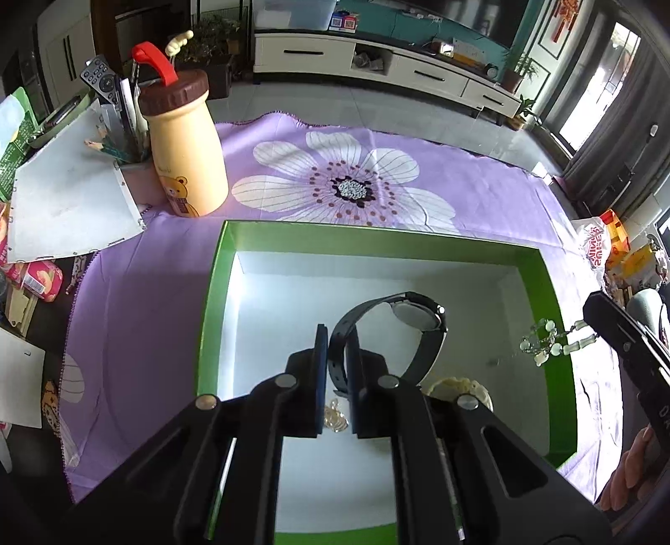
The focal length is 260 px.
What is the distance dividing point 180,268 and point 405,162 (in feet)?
1.03

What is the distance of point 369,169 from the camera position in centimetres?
31.4

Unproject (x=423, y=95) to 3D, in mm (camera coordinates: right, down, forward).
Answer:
(637, -1222, 1475)

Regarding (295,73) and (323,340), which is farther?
(295,73)

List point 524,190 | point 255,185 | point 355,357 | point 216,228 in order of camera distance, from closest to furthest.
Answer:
point 355,357 → point 216,228 → point 255,185 → point 524,190

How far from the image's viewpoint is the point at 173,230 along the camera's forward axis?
0.23 meters

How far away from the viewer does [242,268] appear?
20.5cm

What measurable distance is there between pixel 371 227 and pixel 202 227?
0.17 metres

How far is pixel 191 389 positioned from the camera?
16.0 cm

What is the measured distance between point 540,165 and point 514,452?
2464 millimetres

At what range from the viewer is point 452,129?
139.2cm

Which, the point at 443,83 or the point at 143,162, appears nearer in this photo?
the point at 143,162

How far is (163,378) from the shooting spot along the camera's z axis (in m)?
0.16

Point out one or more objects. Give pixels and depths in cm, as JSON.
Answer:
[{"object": "black wristwatch", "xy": [415, 323], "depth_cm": 14.2}, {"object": "pink pen holder", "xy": [138, 176], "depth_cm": 19.1}, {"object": "green box", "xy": [212, 302], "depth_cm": 13.3}, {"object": "purple cloth", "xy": [168, 268], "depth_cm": 20.5}, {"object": "brown cap", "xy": [174, 94], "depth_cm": 13.1}]

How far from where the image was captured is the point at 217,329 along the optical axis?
14.2 centimetres

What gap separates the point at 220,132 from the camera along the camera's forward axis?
0.31m

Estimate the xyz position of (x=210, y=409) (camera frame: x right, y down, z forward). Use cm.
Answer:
(-3.9, 4.4, 6.4)

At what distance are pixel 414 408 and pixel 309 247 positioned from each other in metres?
0.14
